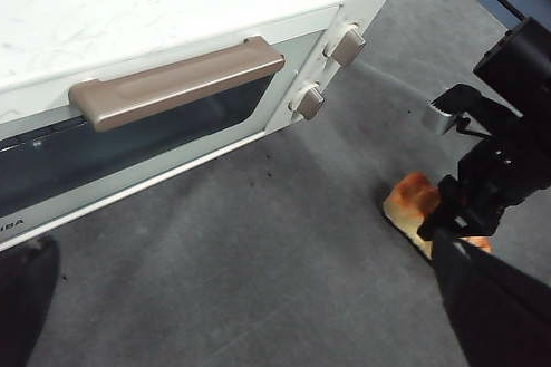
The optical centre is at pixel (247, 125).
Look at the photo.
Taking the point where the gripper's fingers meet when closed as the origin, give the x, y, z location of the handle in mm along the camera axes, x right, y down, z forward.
(-70, -41, 135)
